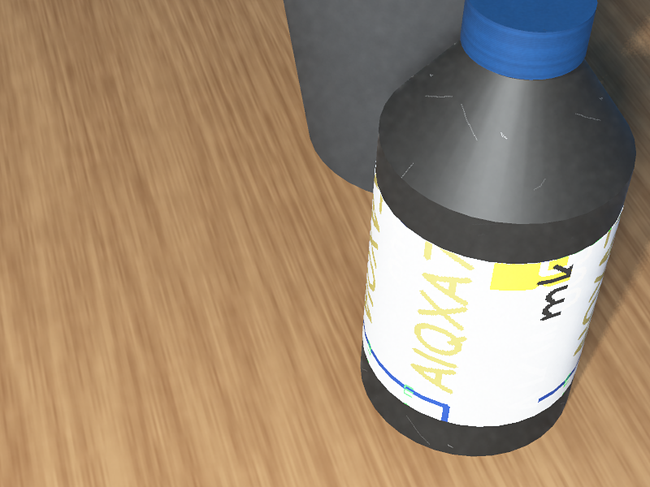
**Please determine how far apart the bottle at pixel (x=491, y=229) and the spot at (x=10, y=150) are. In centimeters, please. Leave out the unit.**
22.3

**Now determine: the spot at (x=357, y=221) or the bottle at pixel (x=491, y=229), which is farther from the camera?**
spot at (x=357, y=221)

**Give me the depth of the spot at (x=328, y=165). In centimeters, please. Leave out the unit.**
42.9

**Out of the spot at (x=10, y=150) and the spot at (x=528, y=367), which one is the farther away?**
spot at (x=10, y=150)

